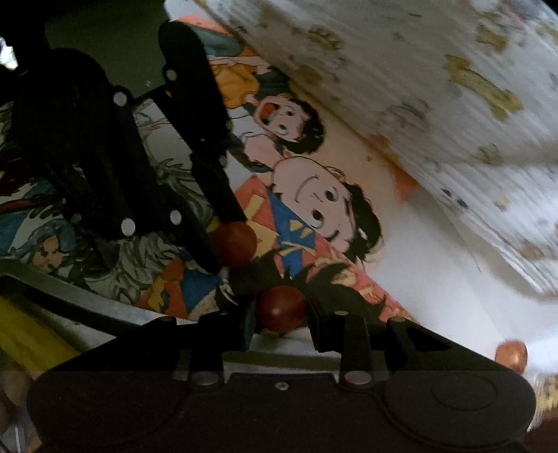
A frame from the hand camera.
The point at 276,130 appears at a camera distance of 9.3 in.
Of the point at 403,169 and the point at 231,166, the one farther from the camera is the point at 403,169.
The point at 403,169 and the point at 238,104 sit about 7.2 in from each other.
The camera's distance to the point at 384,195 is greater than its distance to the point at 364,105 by 1.8 in.
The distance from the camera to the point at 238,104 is 9.0 in.
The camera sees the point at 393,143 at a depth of 9.1 in.
